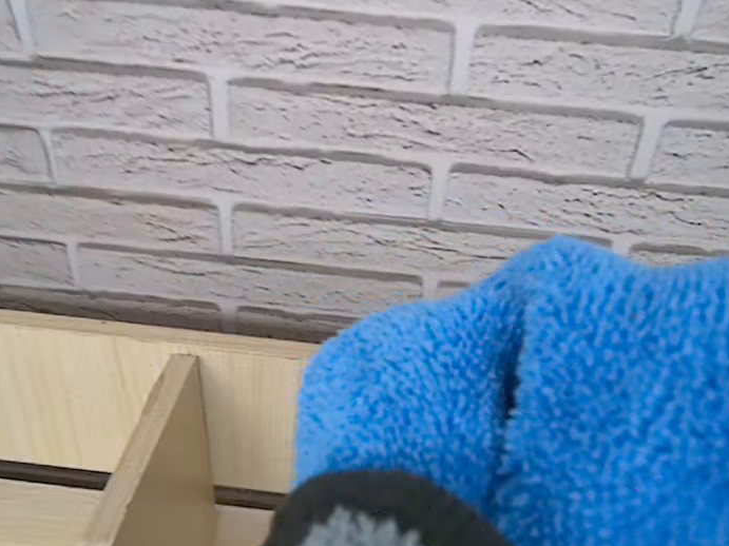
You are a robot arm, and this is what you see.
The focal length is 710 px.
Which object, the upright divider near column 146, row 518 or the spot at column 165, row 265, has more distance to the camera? The spot at column 165, row 265 sits farther back.
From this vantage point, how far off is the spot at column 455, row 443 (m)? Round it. That's 0.08 meters.
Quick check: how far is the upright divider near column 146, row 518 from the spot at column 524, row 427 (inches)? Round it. They're about 10 inches apart.
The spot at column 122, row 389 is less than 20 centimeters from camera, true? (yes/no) No.
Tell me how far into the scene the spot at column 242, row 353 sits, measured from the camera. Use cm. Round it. About 34 centimeters.
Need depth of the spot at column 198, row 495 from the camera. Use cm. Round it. Approximately 34 centimeters.
